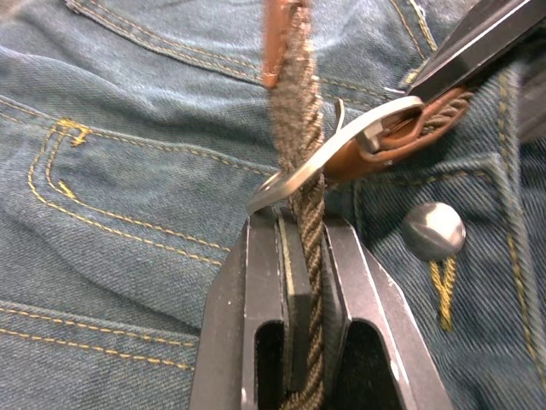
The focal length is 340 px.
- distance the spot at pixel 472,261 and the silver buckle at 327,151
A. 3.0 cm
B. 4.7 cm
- B
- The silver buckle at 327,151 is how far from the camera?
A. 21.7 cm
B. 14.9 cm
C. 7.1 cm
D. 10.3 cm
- C
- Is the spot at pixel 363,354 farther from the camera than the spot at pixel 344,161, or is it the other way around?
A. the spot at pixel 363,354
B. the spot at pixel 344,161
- B
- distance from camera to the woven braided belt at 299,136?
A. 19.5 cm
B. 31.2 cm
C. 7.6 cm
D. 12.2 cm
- C
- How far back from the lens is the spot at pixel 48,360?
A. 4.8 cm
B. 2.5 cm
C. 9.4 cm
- C
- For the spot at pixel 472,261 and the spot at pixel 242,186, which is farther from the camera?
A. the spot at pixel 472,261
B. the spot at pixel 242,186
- B
